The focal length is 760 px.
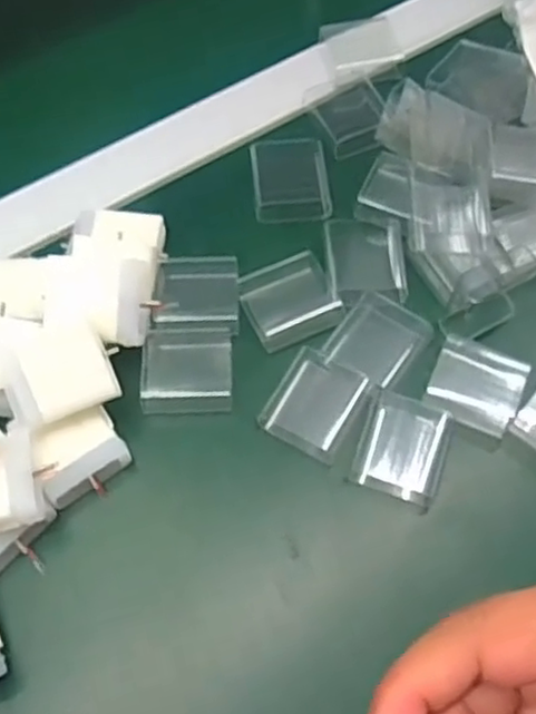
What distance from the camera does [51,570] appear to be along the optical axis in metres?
0.35

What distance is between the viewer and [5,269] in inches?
15.54

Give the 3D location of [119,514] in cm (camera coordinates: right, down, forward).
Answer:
(-7.0, 7.4, 36.2)

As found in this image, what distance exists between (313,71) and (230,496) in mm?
271

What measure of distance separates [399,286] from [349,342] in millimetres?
45

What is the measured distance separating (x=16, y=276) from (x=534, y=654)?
0.965 ft

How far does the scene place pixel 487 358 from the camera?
391 millimetres

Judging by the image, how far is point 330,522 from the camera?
359 millimetres

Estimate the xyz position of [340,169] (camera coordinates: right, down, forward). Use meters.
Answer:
(0.042, -0.108, 0.440)

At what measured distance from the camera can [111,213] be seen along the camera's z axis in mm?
412

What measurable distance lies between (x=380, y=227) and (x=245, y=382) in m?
0.12

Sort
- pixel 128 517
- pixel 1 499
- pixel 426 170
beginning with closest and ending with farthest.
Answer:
pixel 1 499 < pixel 128 517 < pixel 426 170

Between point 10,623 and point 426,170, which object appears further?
point 426,170

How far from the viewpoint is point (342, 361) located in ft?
1.26

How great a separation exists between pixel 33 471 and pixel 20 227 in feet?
0.51

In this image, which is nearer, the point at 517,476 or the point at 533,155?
the point at 517,476

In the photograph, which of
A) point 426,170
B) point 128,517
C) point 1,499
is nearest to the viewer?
point 1,499

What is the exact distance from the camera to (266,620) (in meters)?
0.34

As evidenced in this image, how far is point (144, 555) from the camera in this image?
0.35 m

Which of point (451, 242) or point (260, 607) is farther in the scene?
point (451, 242)

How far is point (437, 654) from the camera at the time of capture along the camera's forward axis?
0.21m

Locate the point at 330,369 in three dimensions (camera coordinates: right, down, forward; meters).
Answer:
(0.031, 0.006, 0.382)

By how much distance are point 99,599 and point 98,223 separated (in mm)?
192
